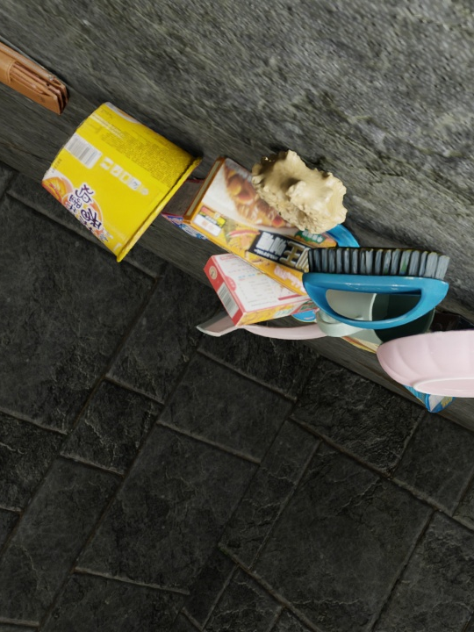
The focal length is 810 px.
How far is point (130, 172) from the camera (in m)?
0.767
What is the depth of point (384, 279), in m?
0.685
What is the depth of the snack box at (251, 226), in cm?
80.9
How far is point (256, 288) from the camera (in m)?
0.864
